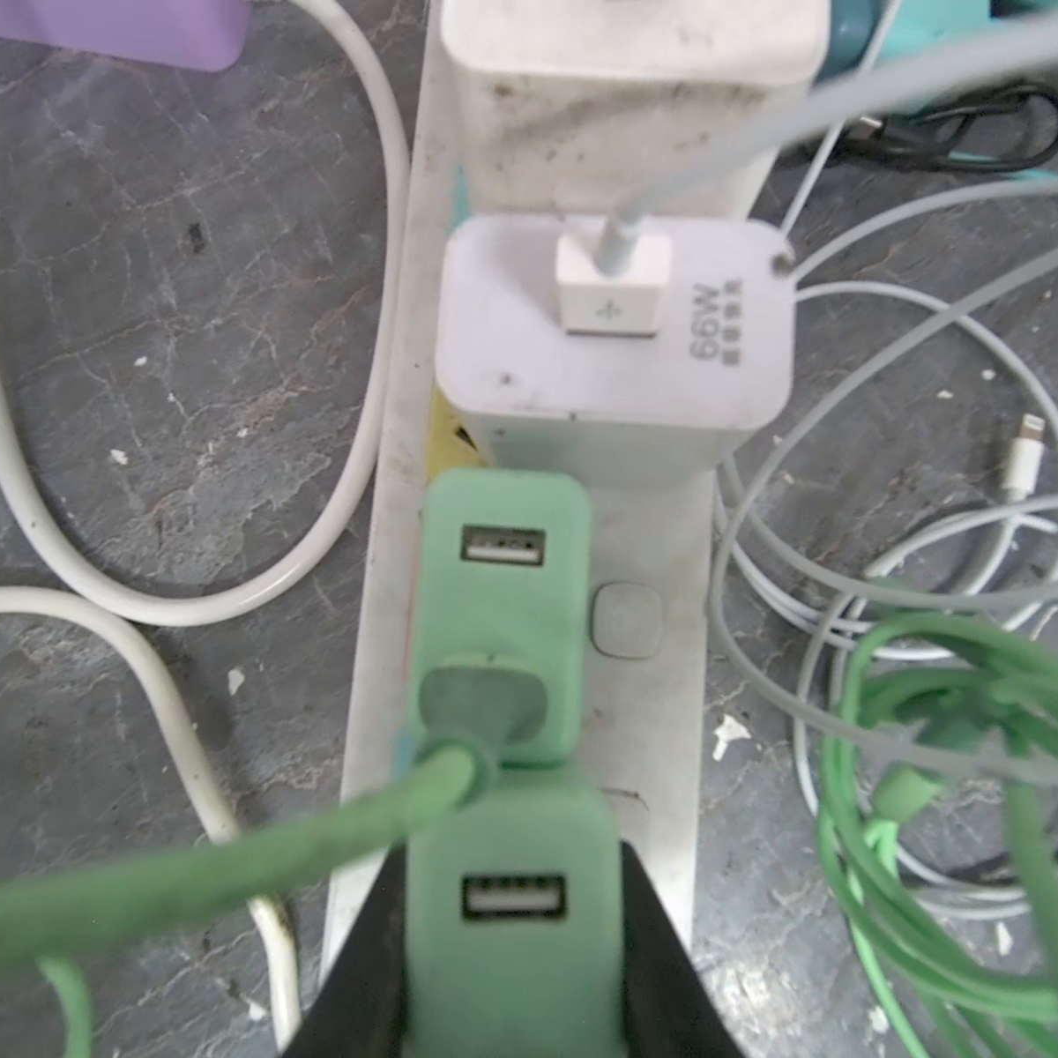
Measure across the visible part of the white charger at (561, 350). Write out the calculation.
Physical span ≈ 5.0 cm
Endpoints: (437, 347), (792, 356)
Span in pixels = √((792 − 437)² + (356 − 347)²) = 355 px
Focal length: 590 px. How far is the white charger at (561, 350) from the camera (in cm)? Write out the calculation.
Distance from the camera = focal length × physical span / span in pixels = 590 × 5.0 / 355 = 8.3 cm
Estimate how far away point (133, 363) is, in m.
0.17
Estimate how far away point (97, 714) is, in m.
0.16
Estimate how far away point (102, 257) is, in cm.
17.7
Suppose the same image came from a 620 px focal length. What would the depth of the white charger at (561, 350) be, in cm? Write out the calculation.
Distance from the camera = focal length × physical span / span in pixels = 620 × 5.0 / 355 = 8.7 cm
